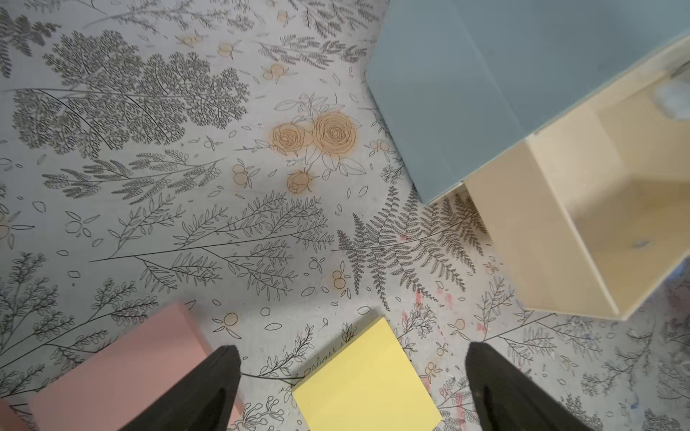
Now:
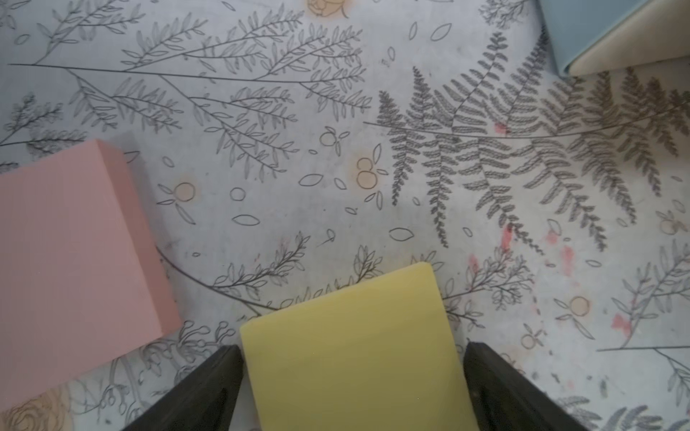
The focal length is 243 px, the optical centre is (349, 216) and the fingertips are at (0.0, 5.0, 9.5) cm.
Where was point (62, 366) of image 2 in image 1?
out of view
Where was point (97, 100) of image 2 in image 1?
[160, 273]
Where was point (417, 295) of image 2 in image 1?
[386, 342]
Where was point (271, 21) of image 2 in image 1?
[268, 201]
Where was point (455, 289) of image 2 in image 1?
[398, 333]
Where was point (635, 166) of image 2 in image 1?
[469, 243]
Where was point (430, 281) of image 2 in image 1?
[390, 332]
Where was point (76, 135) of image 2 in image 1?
[148, 300]
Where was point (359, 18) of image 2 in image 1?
[318, 191]
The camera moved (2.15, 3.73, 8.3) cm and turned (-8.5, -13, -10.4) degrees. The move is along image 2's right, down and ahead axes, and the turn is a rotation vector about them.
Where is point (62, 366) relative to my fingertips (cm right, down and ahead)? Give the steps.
Match in image 1: out of view, so can't triangulate
Depth ≈ 8.7 cm
Right of the camera ≈ -10.3 cm
Down from the camera ≈ 5.0 cm
From the fingertips = (right, down, depth) - fingertips = (-10.3, 5.0, 8.7) - (0.0, 5.0, 9.5) = (-10.3, 0.0, -0.8) cm
Between the fingers? no
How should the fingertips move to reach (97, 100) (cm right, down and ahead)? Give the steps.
Match in image 1: (160, 273)
Lens distortion: small
With the camera's turn undone = (160, 273) rotated by (8.5, 13, 10.4) degrees = (235, 206)
Disparity in x = 235 - 97 = 138 px
Pixels from centre = 235 - 349 = -114 px
Depth = (focal length * move right - pixels from centre * move ahead) / disparity = (243 * 2.15 - (-114) * 8.3) / 138 = (522.45 - (-946.2)) / 138 = 1468.65 / 138 = 10.6 cm
Right of the camera ≈ -11.0 cm
Down from the camera ≈ -4.8 cm
From the fingertips = (right, down, depth) - fingertips = (-11.0, -4.8, 10.6) - (0.0, 5.0, 9.5) = (-11.0, -9.8, 1.1) cm
Between the fingers? no
